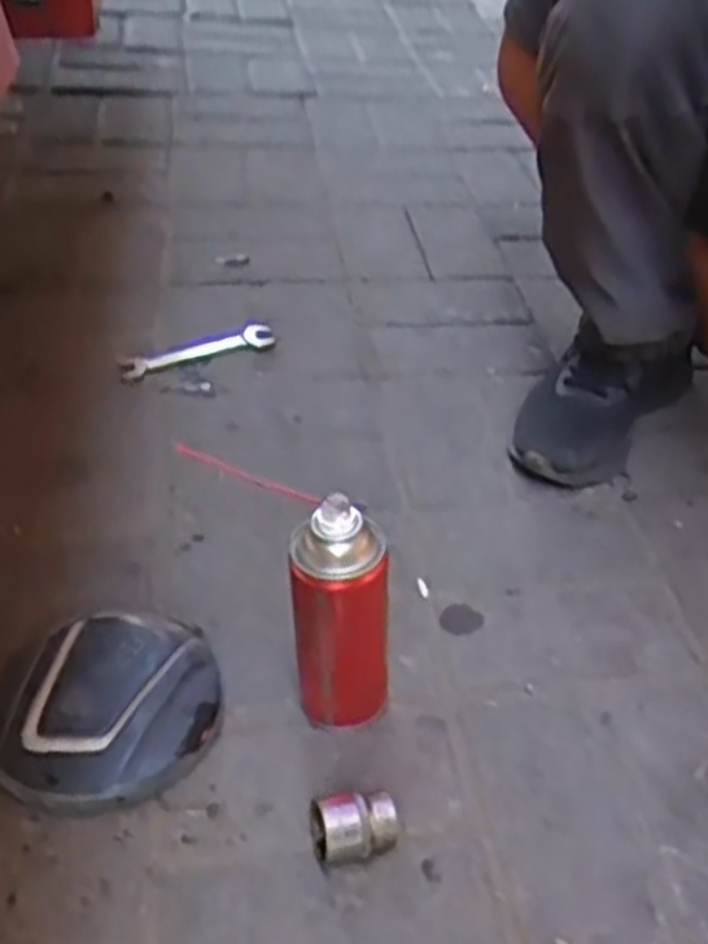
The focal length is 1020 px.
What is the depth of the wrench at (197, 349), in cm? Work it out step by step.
Edges: (119, 370), (273, 333)
Physical size across the view ≈ 15.7 cm
Size in pixels = √((273 − 119)² + (370 − 333)²) = 158 px
Depth = focal length × physical size / size in pixels = 1020 × 15.7 / 158 = 101.4 cm
